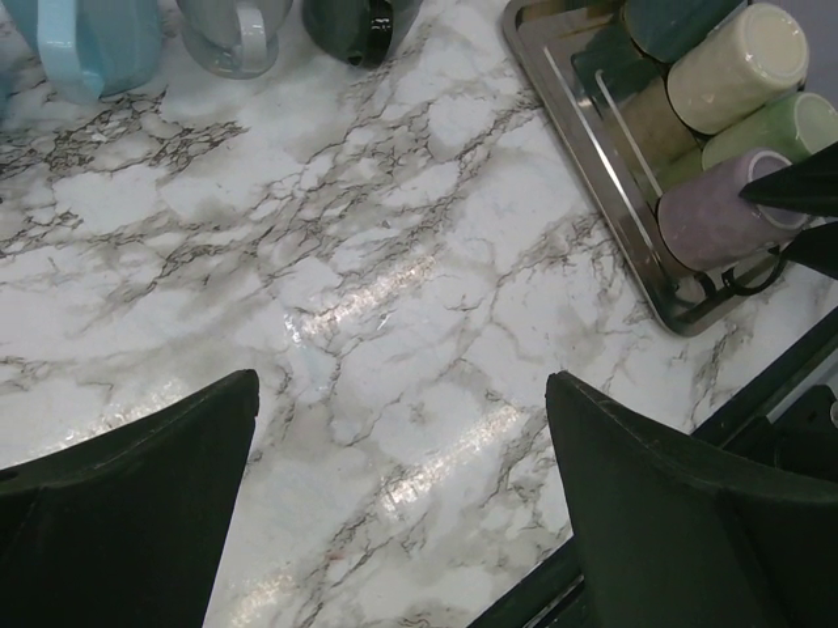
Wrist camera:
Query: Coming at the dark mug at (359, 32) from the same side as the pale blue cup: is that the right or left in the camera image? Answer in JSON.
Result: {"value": "left"}
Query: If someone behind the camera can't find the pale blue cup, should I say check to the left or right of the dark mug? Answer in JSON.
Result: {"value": "left"}
